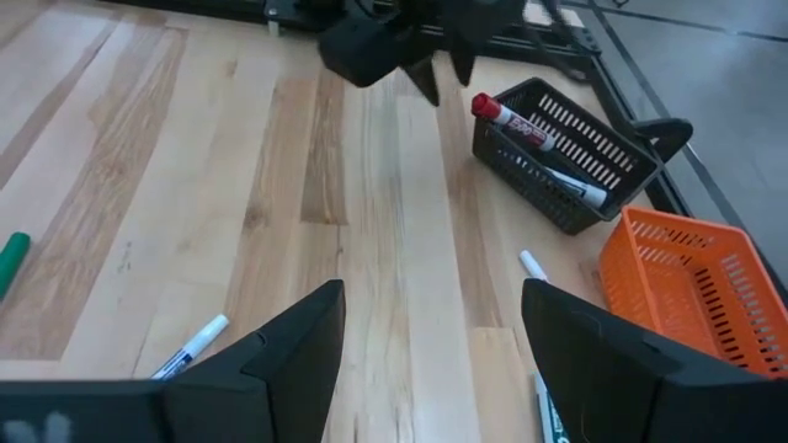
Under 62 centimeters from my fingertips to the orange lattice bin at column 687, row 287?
Yes
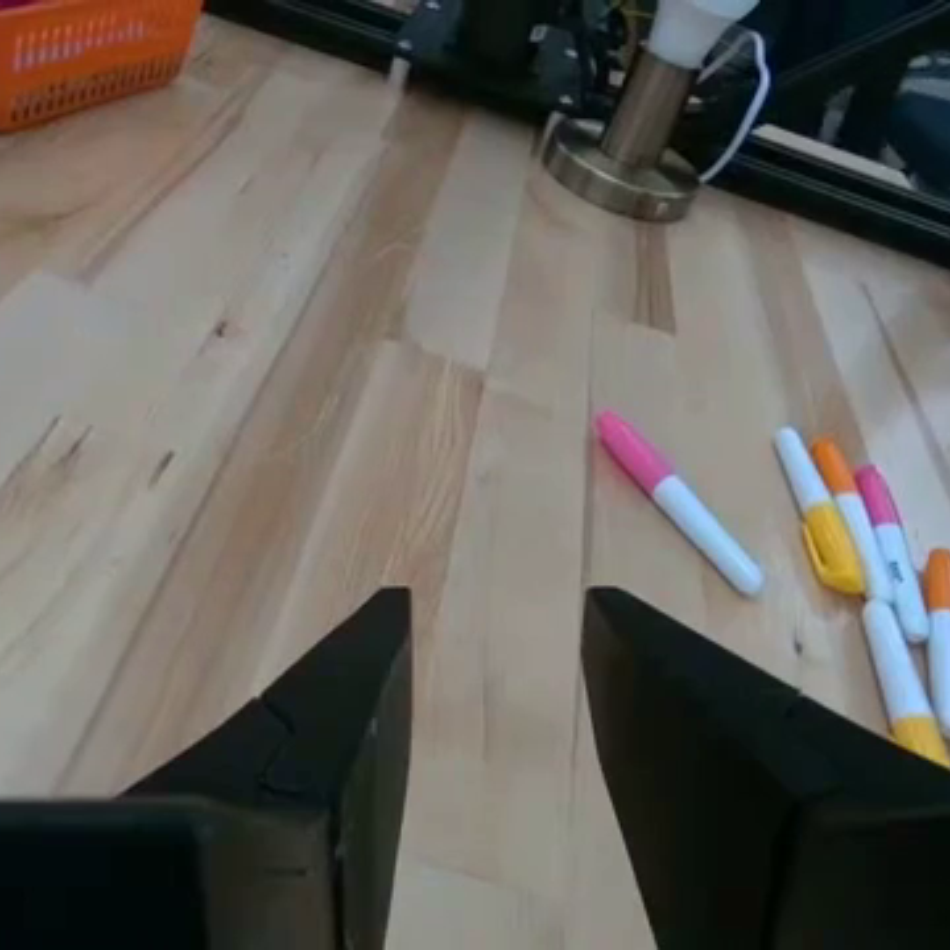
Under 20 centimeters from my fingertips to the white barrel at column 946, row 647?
No
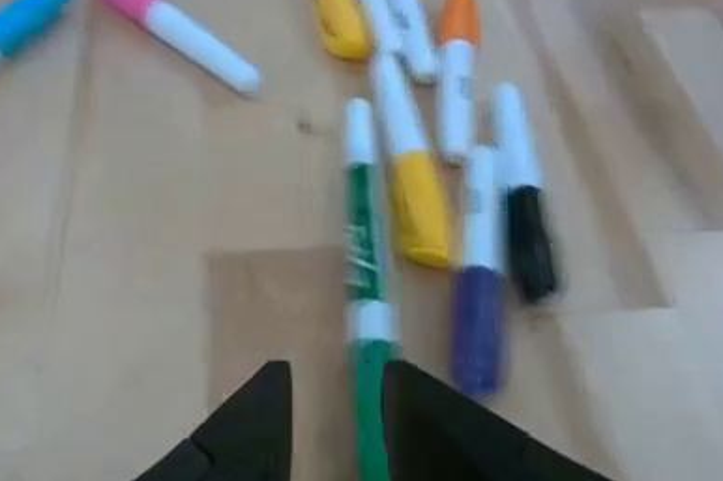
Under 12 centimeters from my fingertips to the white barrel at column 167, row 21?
No
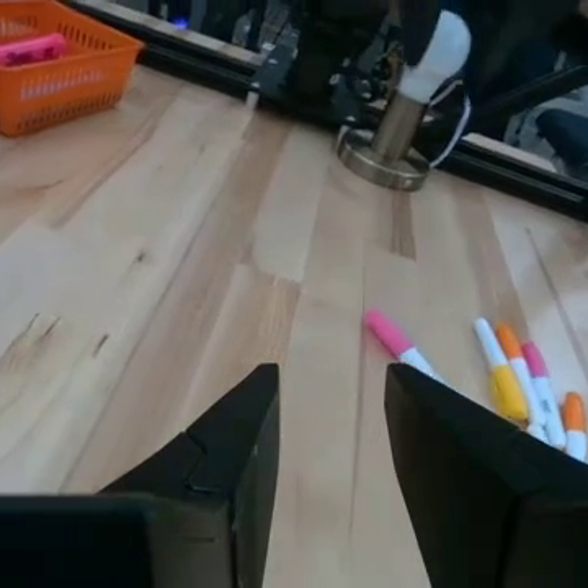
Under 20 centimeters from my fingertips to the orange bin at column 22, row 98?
No
